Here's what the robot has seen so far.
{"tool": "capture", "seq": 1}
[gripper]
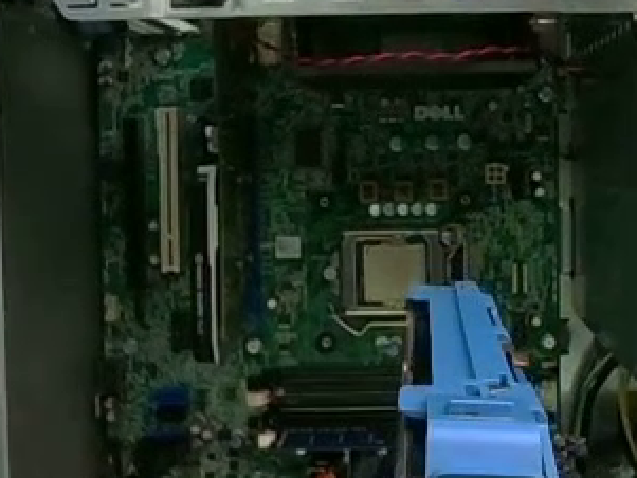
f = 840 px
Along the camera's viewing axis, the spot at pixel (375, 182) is 44.0 centimeters out.
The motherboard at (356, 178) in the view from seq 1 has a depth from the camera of 44.4 centimeters.
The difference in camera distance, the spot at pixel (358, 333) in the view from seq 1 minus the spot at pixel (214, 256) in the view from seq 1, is 6.6 centimeters.
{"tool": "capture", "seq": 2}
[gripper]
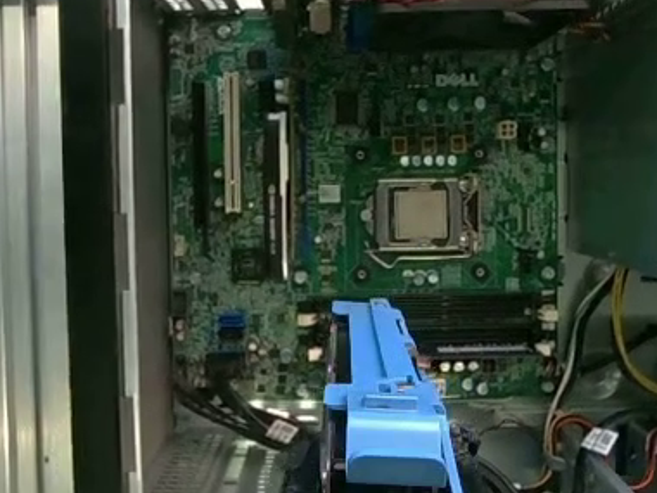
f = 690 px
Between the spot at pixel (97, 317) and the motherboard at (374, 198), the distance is 20.0 centimeters.
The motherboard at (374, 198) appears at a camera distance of 42.7 centimeters.
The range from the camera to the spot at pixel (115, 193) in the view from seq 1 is 45.8 centimeters.
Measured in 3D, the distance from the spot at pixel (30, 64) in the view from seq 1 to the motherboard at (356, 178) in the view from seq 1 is 17.1 centimeters.
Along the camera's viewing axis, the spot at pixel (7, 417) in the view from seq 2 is 46.8 centimeters out.
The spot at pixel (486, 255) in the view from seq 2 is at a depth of 43.3 centimeters.
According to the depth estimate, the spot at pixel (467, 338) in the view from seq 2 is 43.2 centimeters from the camera.
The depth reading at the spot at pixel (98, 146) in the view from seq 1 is 45.9 centimeters.
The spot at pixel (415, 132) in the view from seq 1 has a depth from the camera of 43.8 centimeters.
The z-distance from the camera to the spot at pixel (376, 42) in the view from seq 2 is 35.7 centimeters.
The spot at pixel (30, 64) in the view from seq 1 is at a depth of 34.7 centimeters.
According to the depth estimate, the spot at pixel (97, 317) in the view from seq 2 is 28.1 centimeters from the camera.
